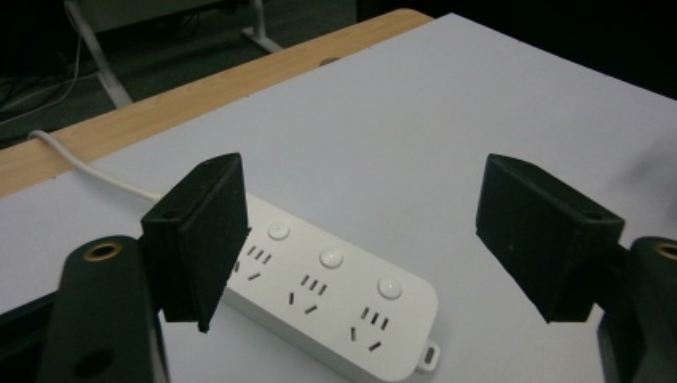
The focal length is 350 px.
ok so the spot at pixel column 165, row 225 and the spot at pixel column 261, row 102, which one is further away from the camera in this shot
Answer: spot at pixel column 261, row 102
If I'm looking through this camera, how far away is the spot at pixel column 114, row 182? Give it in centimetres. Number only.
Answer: 27.5
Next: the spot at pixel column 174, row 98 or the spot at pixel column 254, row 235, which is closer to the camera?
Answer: spot at pixel column 254, row 235
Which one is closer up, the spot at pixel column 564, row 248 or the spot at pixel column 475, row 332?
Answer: spot at pixel column 564, row 248
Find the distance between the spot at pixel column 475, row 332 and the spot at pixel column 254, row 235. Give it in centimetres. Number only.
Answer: 16.3
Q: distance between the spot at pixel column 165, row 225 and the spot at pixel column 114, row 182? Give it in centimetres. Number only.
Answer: 25.2
